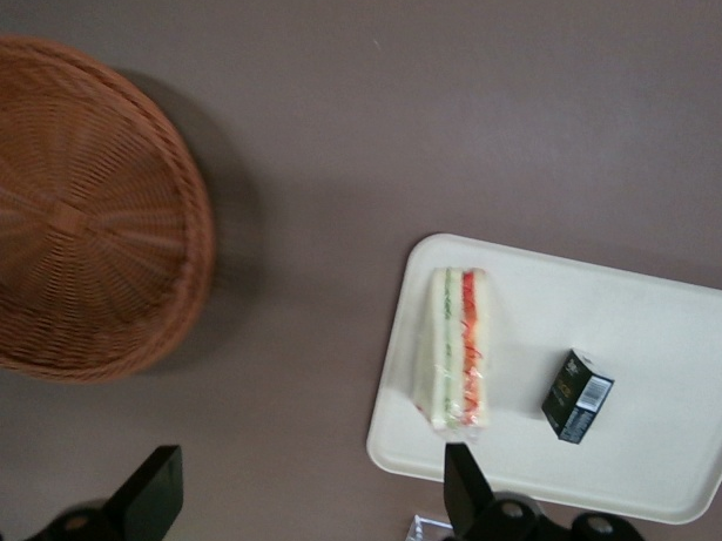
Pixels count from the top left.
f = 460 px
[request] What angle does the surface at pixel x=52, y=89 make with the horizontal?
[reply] 42°
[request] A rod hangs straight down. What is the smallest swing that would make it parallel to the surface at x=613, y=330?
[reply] 90°
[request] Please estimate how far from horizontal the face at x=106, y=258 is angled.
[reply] 3°
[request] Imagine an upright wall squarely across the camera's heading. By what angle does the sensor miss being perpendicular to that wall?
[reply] 14°
